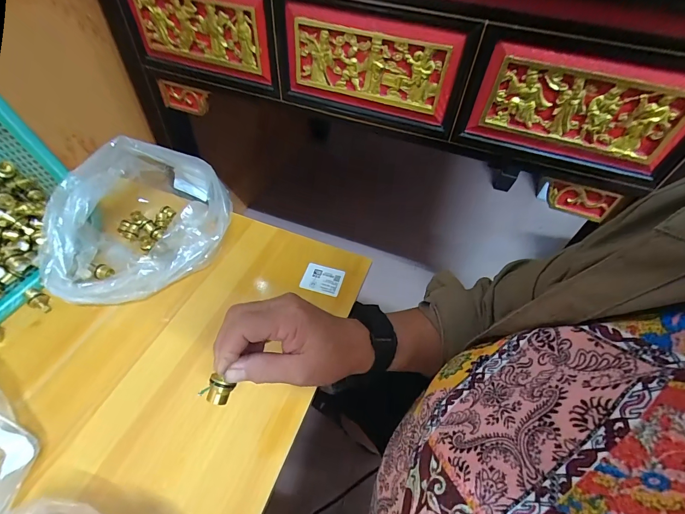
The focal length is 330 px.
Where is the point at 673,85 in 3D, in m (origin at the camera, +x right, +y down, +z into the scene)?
(0.371, -0.192, 0.376)

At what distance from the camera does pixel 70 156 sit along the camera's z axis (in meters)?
0.621

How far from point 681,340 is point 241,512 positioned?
374mm

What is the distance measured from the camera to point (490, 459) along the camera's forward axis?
18.5 centimetres

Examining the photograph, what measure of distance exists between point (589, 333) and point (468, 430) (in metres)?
0.089

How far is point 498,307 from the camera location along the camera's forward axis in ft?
1.101

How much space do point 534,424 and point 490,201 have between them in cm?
148.8

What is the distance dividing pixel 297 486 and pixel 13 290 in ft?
2.123

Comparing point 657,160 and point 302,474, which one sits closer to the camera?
point 657,160

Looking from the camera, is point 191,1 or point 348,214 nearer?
point 191,1

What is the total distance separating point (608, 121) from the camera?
42.4 cm

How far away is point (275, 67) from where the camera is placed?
1.723 ft

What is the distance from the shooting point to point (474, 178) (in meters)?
1.389

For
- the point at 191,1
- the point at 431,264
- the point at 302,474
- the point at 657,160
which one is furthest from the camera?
the point at 431,264

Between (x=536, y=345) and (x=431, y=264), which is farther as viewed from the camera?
(x=431, y=264)

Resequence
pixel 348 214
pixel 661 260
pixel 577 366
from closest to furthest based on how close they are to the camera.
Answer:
pixel 661 260, pixel 577 366, pixel 348 214

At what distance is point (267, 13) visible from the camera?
18.43 inches

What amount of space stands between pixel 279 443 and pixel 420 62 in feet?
1.619

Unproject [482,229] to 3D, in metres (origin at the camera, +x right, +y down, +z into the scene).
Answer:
(0.680, -0.132, 1.625)

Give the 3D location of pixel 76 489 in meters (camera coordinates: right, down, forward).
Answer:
(-0.260, 0.228, 0.328)

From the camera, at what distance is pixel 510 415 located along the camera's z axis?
192 mm

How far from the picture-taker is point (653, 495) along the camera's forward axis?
132 millimetres

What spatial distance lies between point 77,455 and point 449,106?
61.1 centimetres
